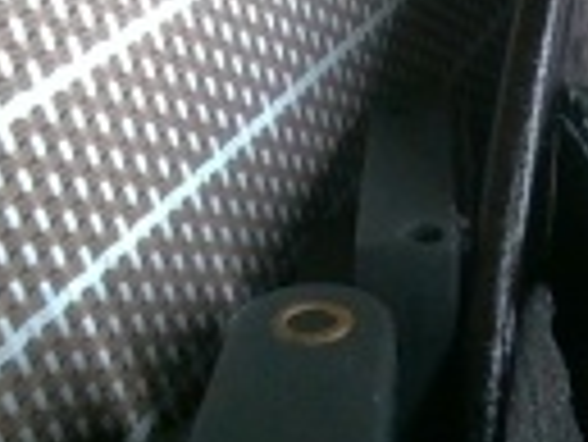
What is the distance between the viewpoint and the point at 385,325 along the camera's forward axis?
0.223ft

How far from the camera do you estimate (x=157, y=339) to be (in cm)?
7.6

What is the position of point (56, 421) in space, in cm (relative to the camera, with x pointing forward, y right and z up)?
(6.8, -1.5, -1.3)

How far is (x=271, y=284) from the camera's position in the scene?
0.264 ft

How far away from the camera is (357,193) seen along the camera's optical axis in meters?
0.088

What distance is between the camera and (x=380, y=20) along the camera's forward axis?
100 mm

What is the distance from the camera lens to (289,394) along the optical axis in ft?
0.202

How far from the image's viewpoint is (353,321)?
0.068 meters

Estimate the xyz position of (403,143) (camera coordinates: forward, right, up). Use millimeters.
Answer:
(87, 10, 7)

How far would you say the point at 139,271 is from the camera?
0.074 meters

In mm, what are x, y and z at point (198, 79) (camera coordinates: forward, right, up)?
(78, -7, 11)

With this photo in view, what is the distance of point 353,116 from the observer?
0.091 metres
